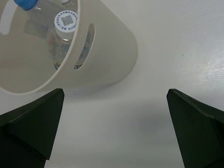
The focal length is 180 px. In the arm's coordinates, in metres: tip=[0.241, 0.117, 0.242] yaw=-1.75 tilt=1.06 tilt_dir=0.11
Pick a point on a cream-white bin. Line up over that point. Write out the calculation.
Cream-white bin: at (110, 51)
Where the gripper would land: (169, 90)
Gap right in the picture ≈ -0.063 m
Gap up in the picture ≈ 0.062 m
Picture right, in the arm's axes = (cos(yaw), sin(yaw)) = (cos(-1.75), sin(-1.75)) = (-0.178, -0.984)
Picture up, in the arm's axes = (-sin(yaw), cos(yaw)) = (0.984, -0.178)
Move = gap right · picture right + gap up · picture up = -0.063 · (-0.178, -0.984) + 0.062 · (0.984, -0.178) = (0.072, 0.051) m
New position = tip + move = (0.241, 0.117) + (0.072, 0.051) = (0.313, 0.168) m
Distance to move = √(0.072² + 0.051²) = 0.088 m
Already lined up (within 0.02 m)? 0.088 ≥ 0.02, so no
